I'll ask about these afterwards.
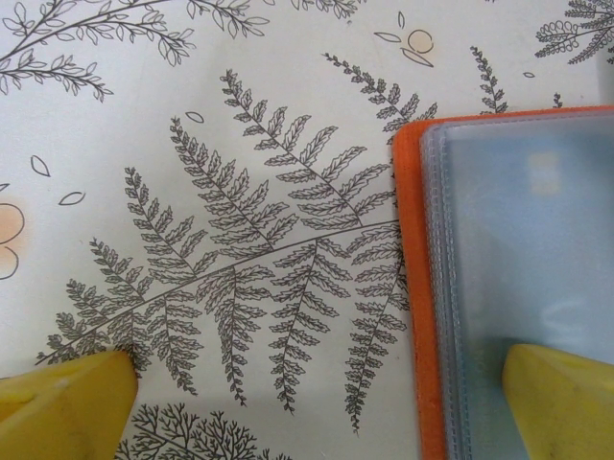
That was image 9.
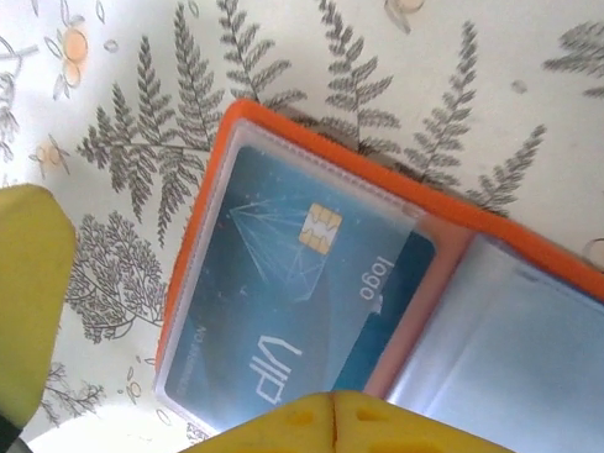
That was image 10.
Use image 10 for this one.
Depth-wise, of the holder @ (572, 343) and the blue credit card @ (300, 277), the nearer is the holder.
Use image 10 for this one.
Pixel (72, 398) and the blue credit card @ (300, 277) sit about 15.3 centimetres from each other.
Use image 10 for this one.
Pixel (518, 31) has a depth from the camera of 10.1 centimetres.
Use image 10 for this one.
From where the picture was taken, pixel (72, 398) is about 21.7 centimetres away.
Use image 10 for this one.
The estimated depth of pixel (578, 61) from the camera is 9.6 centimetres.
